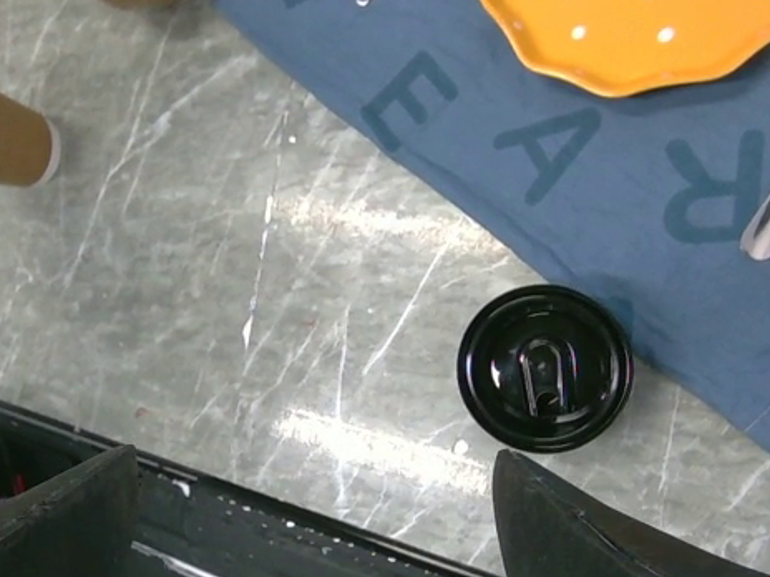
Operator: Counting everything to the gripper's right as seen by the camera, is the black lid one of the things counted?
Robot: yes
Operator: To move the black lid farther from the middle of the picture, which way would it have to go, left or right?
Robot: right
